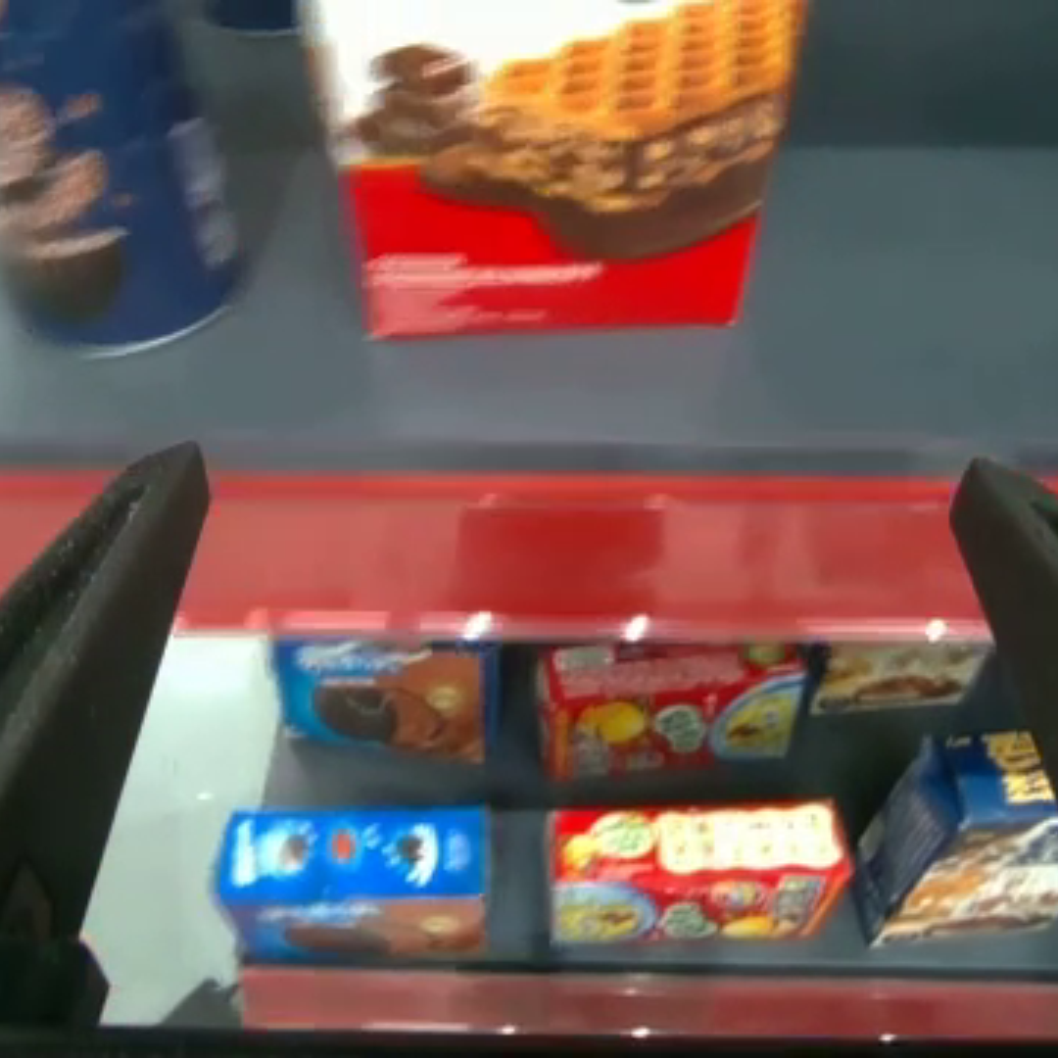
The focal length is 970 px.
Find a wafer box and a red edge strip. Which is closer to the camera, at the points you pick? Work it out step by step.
Wafer box: pixel (551, 127), depth ~ 19.6 cm
Red edge strip: pixel (395, 553), depth ~ 21.6 cm
Compare the depths: 19.6 < 21.6
Closer to the camera: wafer box
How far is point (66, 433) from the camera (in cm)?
21.5
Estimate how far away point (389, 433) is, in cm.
21.3
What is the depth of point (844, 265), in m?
0.248
